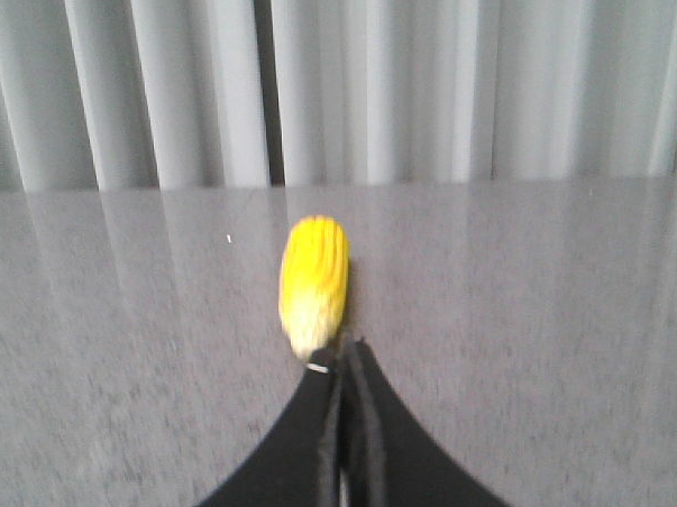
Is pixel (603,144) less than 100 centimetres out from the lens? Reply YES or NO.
YES.

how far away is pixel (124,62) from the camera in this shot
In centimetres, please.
I'd estimate 72.4 centimetres.

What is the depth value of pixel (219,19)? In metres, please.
Pixel (219,19) sits about 0.686 metres away.

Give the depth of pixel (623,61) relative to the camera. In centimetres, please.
Looks like 69.5 centimetres.

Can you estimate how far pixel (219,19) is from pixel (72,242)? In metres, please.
About 0.329 metres apart.

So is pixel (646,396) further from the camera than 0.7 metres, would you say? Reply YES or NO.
NO.

